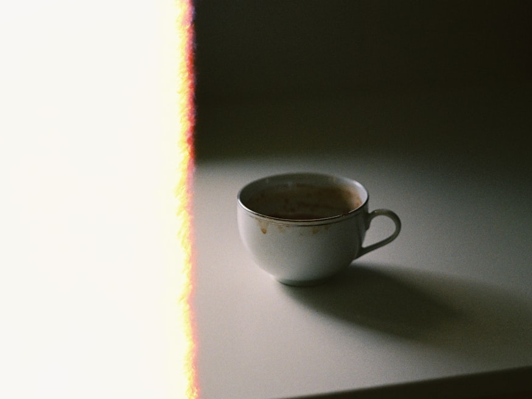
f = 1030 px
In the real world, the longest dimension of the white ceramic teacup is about 4.3 inches.
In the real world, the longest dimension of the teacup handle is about 1.6 inches.
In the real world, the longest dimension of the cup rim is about 3.6 inches.
